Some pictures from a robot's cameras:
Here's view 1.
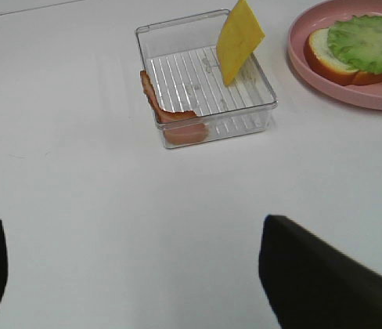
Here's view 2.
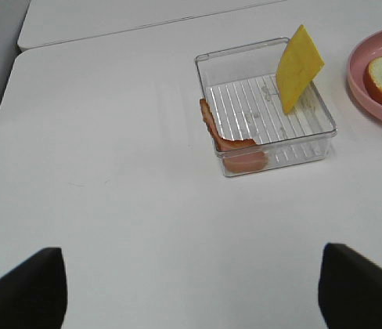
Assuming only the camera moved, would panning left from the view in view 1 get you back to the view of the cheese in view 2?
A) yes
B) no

A

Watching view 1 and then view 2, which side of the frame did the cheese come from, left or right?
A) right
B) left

B

